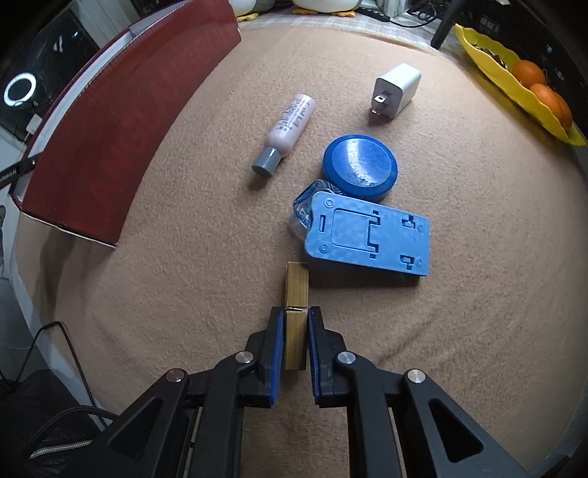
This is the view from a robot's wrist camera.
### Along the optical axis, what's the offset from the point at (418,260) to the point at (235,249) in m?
0.023 m

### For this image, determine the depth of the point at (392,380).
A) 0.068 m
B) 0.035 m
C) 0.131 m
A

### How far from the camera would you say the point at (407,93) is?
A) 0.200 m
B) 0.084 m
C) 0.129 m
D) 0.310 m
C

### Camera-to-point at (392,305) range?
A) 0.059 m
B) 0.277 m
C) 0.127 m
C

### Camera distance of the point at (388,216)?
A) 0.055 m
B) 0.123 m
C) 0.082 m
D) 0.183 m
B

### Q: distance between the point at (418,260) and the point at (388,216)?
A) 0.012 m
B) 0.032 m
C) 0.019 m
B

